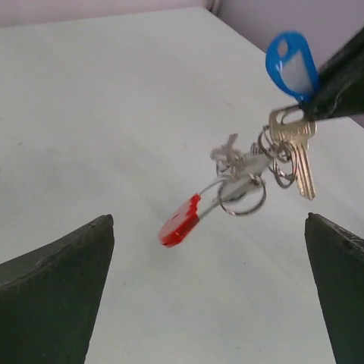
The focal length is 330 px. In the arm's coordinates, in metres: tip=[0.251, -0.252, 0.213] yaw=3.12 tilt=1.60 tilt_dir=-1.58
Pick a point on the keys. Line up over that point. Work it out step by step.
Keys: pixel (295, 147)
Where the gripper would land: (142, 349)
Offset right in the image ≈ 0.040 m
Offset up in the image ≈ 0.043 m
Image right, in the arm's axes = (cos(yaw), sin(yaw)) = (cos(3.12), sin(3.12)) = (-1.000, 0.022)
Image up, in the arm's axes = (-sin(yaw), cos(yaw)) = (-0.022, -1.000)
Move = offset right × image right + offset up × image up = 0.040 × (-1.000, 0.022) + 0.043 × (-0.022, -1.000) = (-0.041, -0.042) m
Target = tip + move = (0.251, -0.252) + (-0.041, -0.042) = (0.210, -0.294) m
Distance to move = √((-0.041)² + (-0.042)²) = 0.059 m
Lined up to begin with (within 0.02 m)? 0.059 ≥ 0.02, so no
